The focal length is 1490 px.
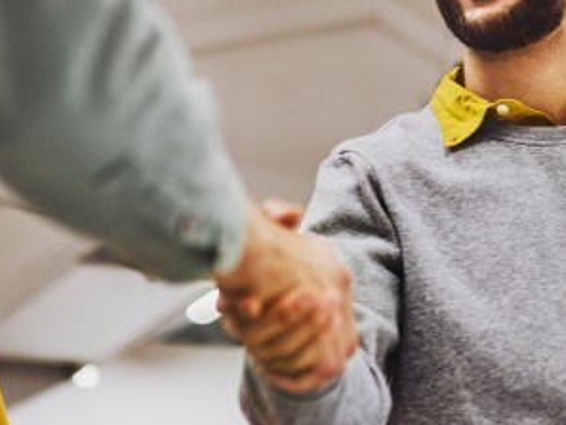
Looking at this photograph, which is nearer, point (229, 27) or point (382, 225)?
point (382, 225)

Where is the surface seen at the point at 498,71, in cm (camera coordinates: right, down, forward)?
(23, -15, 158)

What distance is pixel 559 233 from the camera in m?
1.43

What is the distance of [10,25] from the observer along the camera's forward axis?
563 mm

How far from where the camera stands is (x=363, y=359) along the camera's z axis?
1.19 meters

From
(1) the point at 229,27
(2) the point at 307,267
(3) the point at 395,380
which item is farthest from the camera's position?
(1) the point at 229,27

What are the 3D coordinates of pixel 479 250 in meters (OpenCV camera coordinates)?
(0.19, 0.04, 1.41)

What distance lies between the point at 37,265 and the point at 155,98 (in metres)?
5.74

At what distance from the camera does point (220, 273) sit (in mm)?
705

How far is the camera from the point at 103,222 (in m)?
0.63

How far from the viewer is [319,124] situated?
22.1 ft

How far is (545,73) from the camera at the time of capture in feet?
5.18

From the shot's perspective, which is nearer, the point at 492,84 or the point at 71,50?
the point at 71,50

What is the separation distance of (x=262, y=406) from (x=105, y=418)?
6607 mm

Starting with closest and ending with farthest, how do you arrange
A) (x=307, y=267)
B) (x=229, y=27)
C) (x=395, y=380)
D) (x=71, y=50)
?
(x=71, y=50), (x=307, y=267), (x=395, y=380), (x=229, y=27)

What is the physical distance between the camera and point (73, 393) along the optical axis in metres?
7.60

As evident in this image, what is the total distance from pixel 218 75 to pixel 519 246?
16.5ft

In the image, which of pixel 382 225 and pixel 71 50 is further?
pixel 382 225

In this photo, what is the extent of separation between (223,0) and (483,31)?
15.7 ft

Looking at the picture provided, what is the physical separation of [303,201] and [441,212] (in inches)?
218

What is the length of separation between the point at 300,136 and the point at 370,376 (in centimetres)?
557

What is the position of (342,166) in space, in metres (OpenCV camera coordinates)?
(0.06, -0.05, 1.47)

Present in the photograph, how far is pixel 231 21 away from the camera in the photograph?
6.26m
